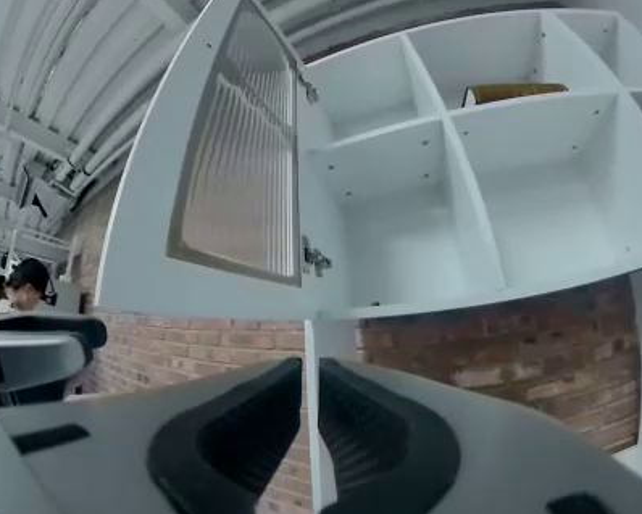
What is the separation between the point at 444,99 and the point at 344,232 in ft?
1.708

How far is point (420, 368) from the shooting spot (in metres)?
0.569

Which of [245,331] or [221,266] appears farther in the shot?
[245,331]

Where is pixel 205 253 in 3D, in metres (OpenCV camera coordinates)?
(-0.106, -0.002, 0.211)

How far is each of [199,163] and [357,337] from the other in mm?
580

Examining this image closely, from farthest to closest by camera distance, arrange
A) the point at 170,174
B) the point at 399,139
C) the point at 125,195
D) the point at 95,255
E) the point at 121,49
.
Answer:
the point at 95,255
the point at 121,49
the point at 399,139
the point at 170,174
the point at 125,195

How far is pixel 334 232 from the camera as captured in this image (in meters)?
0.554

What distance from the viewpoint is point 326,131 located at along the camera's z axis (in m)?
0.636

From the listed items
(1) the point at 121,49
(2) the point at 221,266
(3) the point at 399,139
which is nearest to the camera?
(2) the point at 221,266

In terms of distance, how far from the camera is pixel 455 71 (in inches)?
21.21

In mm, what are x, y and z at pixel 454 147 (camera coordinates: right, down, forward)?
(222, -179, 356)

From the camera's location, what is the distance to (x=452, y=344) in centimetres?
55.0

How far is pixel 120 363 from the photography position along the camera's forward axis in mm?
1103

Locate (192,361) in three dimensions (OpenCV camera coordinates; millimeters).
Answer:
(-508, 425, 873)

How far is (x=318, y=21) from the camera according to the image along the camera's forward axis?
0.874 meters

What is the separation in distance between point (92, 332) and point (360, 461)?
197 millimetres

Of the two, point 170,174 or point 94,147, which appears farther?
point 94,147

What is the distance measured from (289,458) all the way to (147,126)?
2.847 ft

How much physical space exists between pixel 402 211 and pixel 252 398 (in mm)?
605

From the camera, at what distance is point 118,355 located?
3.700 ft

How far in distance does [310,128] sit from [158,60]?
1280mm

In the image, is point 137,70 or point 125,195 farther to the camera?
point 137,70

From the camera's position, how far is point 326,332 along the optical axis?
42.6 cm
